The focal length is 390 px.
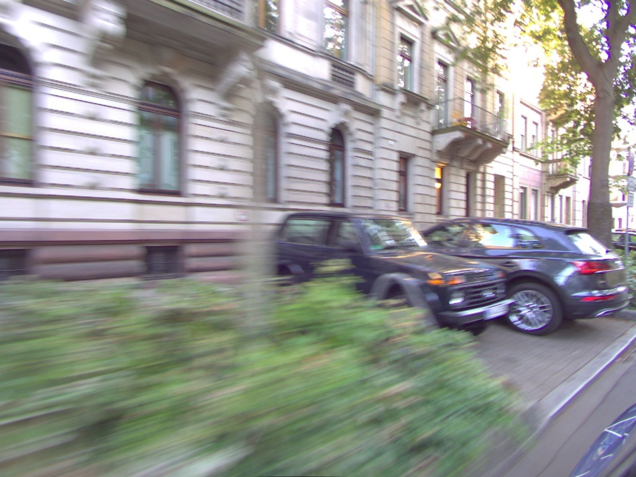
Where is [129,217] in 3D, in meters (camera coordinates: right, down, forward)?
(-3.46, -0.37, 7.10)

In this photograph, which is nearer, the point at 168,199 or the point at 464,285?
the point at 464,285

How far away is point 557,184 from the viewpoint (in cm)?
2361

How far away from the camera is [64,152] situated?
20.9 ft

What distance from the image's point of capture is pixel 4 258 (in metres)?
6.06

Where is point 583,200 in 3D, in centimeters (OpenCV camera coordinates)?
(1776, -246, 2728)

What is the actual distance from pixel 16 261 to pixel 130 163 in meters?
2.39

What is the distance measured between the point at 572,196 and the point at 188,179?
88.3 feet

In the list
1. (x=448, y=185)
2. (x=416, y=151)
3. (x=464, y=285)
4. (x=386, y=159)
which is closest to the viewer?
(x=464, y=285)

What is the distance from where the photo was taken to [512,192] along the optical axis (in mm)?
19064

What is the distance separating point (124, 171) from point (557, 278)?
23.6 ft

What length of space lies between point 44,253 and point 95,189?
130cm

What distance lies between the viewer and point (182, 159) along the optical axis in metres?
8.15

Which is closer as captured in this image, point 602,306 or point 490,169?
point 602,306

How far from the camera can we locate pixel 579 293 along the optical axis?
5.48 meters

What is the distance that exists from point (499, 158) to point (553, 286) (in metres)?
13.5

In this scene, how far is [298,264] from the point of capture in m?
5.95

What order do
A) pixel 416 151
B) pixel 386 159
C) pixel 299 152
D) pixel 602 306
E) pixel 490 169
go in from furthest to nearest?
pixel 490 169 → pixel 416 151 → pixel 386 159 → pixel 299 152 → pixel 602 306

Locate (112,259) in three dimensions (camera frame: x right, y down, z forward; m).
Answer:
(-3.68, 0.37, 6.91)

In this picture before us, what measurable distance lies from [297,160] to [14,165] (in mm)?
5806

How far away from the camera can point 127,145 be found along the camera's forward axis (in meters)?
7.05

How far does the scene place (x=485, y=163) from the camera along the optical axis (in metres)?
17.1

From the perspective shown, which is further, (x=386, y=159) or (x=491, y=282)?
(x=386, y=159)
